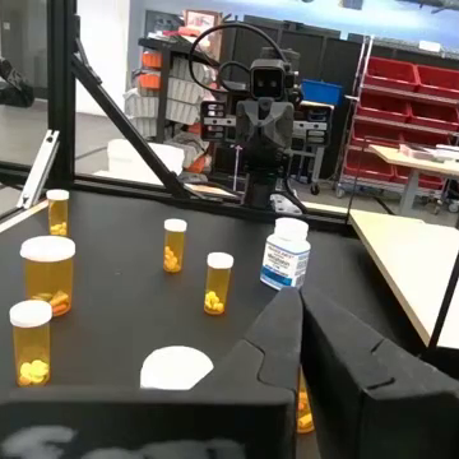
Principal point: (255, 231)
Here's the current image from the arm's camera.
### Please report the offset of the white medicine bottle from the fingertips as a signed x, y, z triple in cm along the camera axes x right, y down, z forward.
[2.6, 0.3, 37.8]

